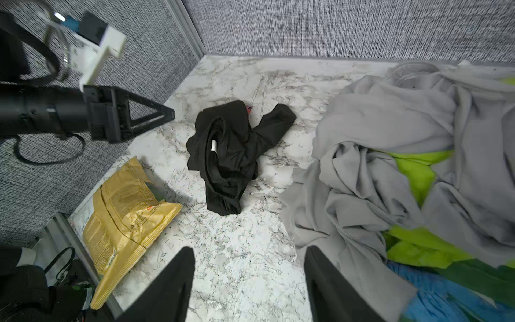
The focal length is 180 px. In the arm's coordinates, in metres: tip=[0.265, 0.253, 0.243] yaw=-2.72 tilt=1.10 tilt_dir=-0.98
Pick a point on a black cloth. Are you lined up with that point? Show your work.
Black cloth: at (228, 168)
Spot straight below the gripper: (295, 276)
Offset right in the picture ≈ -0.103 m
Offset up in the picture ≈ 0.172 m
Picture right, in the arm's axes = (cos(yaw), sin(yaw)) = (cos(-2.72), sin(-2.72)) = (-0.912, -0.409)
Picture up, in the arm's axes = (-sin(yaw), cos(yaw)) = (0.409, -0.912)
Move = offset right · picture right + offset up · picture up = -0.103 · (-0.912, -0.409) + 0.172 · (0.409, -0.912) = (0.164, -0.115) m
Target = tip + move = (0.265, 0.253) + (0.164, -0.115) = (0.429, 0.138) m
Distance to move = √(0.164² + (-0.115)²) = 0.200 m
Lined up (within 0.02 m)? 0.200 ≥ 0.02, so no
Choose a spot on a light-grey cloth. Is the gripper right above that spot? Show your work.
Light-grey cloth: at (424, 110)
Spot straight below the gripper: (295, 276)
Offset right in the picture ≈ 0.209 m
Offset up in the picture ≈ 0.174 m
Picture right, in the arm's axes = (cos(yaw), sin(yaw)) = (cos(-2.72), sin(-2.72)) = (-0.912, -0.409)
Picture up, in the arm's axes = (-sin(yaw), cos(yaw)) = (0.409, -0.912)
Move = offset right · picture right + offset up · picture up = 0.209 · (-0.912, -0.409) + 0.174 · (0.409, -0.912) = (-0.119, -0.244) m
Target = tip + move = (0.265, 0.253) + (-0.119, -0.244) = (0.146, 0.009) m
Distance to move = √((-0.119)² + (-0.244)²) = 0.271 m
Lined up (within 0.02 m)? 0.271 ≥ 0.02, so no
